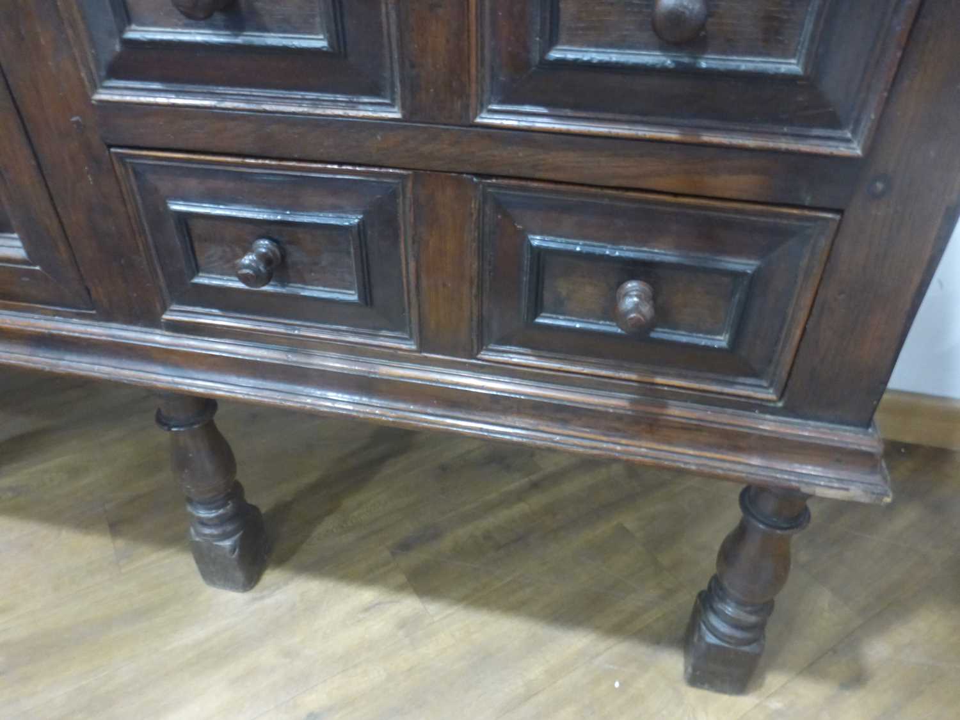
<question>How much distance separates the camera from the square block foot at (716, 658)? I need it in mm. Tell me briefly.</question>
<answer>About 965 mm from the camera.</answer>
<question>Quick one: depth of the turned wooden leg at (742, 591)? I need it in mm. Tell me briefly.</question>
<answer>916 mm, roughly.</answer>
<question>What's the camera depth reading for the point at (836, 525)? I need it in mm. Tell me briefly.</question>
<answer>1180 mm from the camera.</answer>
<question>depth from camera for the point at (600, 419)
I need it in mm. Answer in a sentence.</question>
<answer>The depth is 822 mm.</answer>
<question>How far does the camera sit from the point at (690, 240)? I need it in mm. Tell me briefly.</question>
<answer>742 mm, roughly.</answer>
